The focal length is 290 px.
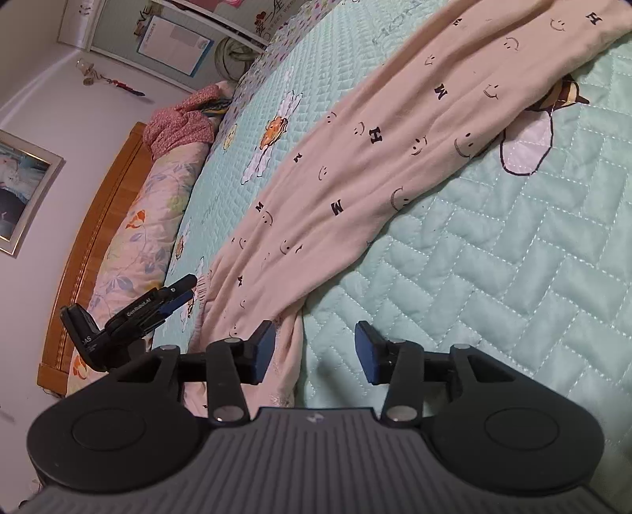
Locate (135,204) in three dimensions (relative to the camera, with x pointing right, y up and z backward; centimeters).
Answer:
(-71.7, 21.9, -98.0)

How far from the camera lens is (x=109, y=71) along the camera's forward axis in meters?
1.647

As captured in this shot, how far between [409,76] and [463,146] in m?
0.108

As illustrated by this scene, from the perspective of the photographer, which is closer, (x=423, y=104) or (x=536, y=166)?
(x=536, y=166)

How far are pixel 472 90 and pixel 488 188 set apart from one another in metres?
0.076

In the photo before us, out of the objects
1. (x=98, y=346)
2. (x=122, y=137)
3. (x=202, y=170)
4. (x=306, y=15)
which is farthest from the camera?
(x=122, y=137)

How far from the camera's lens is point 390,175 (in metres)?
0.190

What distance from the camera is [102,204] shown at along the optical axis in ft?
4.196

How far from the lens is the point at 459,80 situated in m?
0.164

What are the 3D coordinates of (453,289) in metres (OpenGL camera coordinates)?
(0.066, -0.014, -0.134)

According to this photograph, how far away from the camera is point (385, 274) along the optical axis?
17.4 centimetres

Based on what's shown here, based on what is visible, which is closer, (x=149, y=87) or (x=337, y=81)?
(x=337, y=81)

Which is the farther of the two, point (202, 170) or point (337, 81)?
point (202, 170)

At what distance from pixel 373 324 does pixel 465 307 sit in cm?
5.9

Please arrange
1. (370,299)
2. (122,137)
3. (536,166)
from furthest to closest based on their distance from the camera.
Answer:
1. (122,137)
2. (370,299)
3. (536,166)

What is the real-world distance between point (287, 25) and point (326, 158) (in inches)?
47.12

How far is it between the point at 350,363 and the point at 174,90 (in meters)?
2.751

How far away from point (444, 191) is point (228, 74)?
2.565 m

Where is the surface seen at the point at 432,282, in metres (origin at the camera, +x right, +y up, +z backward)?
(0.059, -0.011, -0.146)

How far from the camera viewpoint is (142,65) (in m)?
1.813

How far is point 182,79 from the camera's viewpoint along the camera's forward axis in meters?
2.025

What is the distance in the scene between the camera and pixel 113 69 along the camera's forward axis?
1.672m

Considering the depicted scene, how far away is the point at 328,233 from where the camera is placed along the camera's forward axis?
0.227 metres
